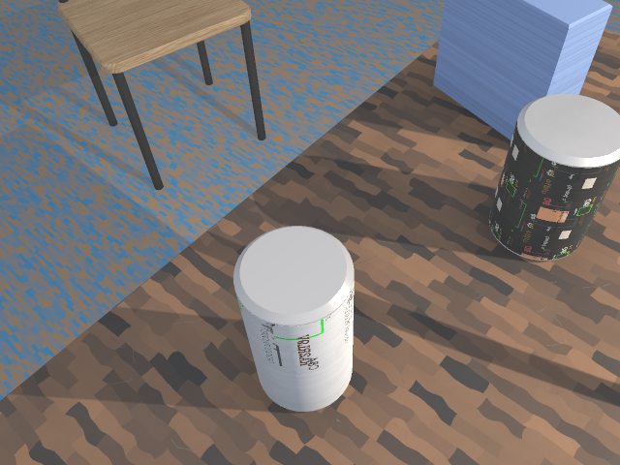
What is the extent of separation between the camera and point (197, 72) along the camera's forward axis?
2189mm

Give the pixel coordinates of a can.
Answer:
(555, 175)

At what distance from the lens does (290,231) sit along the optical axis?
0.327 metres

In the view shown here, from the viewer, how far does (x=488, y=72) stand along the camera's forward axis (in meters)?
0.521

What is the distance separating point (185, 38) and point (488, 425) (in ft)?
4.519

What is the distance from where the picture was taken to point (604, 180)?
384mm

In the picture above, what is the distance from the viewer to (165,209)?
1.750 meters

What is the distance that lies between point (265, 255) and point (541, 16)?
301mm

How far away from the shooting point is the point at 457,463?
360 mm

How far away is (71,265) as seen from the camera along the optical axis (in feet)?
5.352

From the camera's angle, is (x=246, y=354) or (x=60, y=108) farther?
(x=60, y=108)

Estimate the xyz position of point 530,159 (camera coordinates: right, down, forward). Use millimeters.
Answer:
(149, -49, 388)

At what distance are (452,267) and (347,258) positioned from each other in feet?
0.549

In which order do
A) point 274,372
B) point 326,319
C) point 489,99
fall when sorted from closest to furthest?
point 326,319
point 274,372
point 489,99

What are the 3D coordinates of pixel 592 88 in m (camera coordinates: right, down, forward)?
(0.287, -0.146, 0.584)

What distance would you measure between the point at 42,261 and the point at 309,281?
154.8 centimetres

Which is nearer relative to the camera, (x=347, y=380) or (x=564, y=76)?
(x=347, y=380)

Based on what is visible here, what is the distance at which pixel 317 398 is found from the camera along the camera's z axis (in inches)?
14.48
